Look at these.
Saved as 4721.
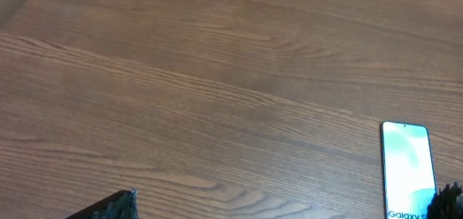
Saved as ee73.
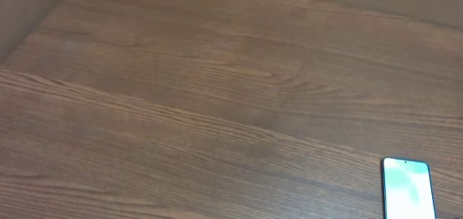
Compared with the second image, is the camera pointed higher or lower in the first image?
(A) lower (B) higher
A
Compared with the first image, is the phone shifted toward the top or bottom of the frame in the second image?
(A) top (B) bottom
B
